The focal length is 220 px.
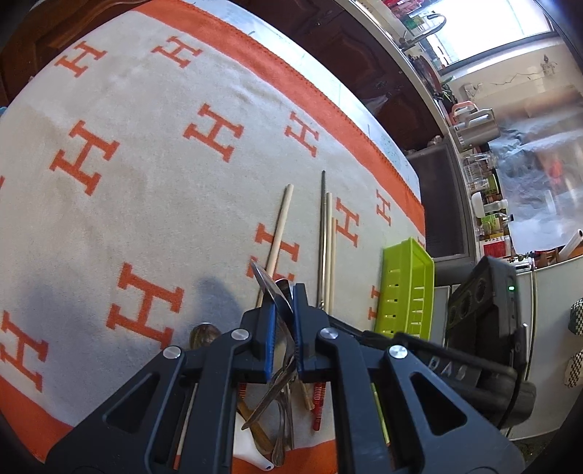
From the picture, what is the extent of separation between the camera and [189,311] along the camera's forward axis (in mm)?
135

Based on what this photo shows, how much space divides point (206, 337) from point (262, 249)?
0.270 feet

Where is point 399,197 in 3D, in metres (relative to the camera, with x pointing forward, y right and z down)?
(0.377, 0.212, -0.058)

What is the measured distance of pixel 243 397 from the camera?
0.452ft

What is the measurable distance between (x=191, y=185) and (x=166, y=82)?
0.107 meters

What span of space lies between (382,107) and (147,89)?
97.0 cm

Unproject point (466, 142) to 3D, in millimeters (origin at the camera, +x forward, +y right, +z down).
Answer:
(823, 951, -455)

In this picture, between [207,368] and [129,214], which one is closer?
[207,368]

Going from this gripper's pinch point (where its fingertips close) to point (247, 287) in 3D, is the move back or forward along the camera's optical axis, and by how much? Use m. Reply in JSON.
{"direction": "forward", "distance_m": 0.035}

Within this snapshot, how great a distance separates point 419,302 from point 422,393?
1.068 ft

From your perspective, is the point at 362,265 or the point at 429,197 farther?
the point at 429,197

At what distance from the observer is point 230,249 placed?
164mm

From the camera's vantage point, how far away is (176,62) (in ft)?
0.515

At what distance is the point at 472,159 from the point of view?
759mm

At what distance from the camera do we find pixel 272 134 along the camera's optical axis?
0.212m

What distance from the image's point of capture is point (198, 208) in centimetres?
15.4

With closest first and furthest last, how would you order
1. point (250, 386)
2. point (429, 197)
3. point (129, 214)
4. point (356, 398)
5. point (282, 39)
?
point (356, 398), point (129, 214), point (250, 386), point (282, 39), point (429, 197)

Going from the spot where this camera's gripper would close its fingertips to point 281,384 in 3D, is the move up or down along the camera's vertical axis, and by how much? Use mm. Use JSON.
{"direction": "down", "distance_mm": 70}

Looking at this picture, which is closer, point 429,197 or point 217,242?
point 217,242

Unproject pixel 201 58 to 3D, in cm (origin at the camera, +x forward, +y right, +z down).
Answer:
(17.5, -9.0, -18.1)

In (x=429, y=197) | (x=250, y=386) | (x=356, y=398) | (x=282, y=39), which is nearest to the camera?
(x=356, y=398)

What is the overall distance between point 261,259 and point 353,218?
14.2cm

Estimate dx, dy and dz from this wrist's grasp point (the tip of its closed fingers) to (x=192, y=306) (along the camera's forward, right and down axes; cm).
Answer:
(0.7, -6.3, 1.9)

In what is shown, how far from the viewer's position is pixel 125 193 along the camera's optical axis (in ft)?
0.400

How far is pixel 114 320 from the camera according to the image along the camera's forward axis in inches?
3.99

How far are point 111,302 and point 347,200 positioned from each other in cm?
26.0

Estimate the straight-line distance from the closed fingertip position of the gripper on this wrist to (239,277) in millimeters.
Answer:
48
